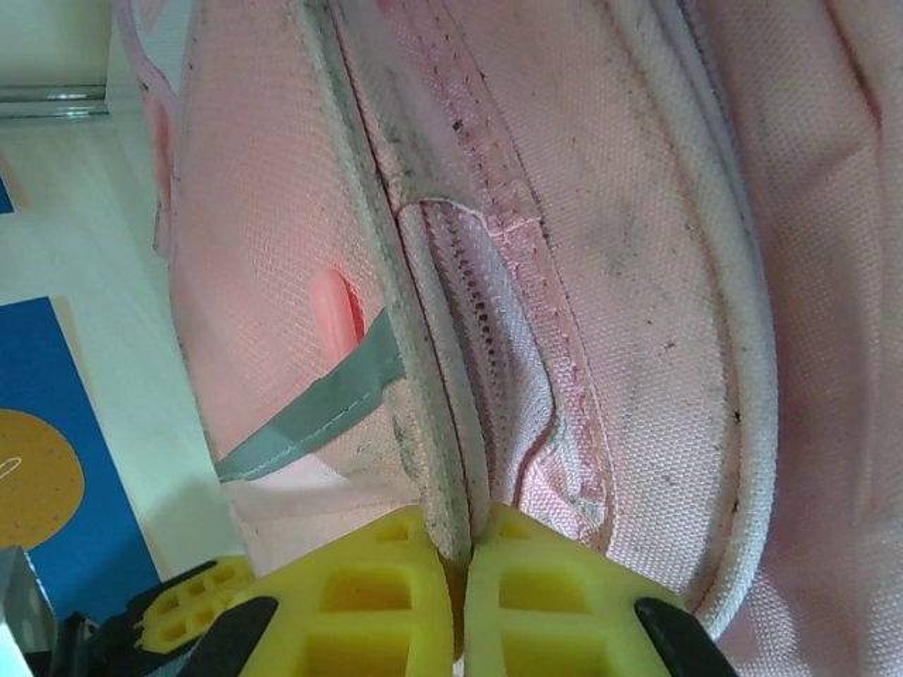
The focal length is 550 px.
The off-center distance of the strap located at (336,401) from the gripper centerline is 1.0 in left.
Seen from the camera, the bag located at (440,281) lies at a depth of 3.1 in.
Measured along the approach axis, the fingertips are short of the strap located at (336,401) by 1.0 in.
